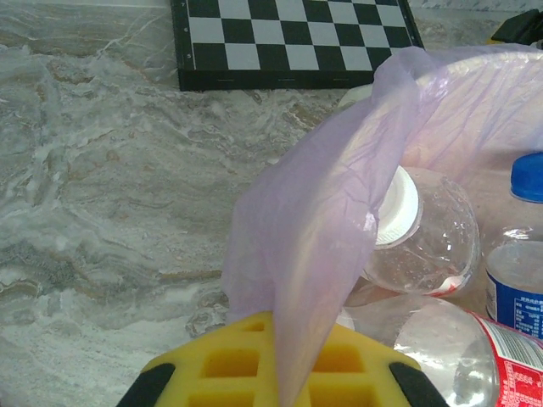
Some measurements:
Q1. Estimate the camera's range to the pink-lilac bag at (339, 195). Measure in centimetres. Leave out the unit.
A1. 8.4

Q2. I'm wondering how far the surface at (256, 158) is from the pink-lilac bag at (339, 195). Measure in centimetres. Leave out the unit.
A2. 34.6

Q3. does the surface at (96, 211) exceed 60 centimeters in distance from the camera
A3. no

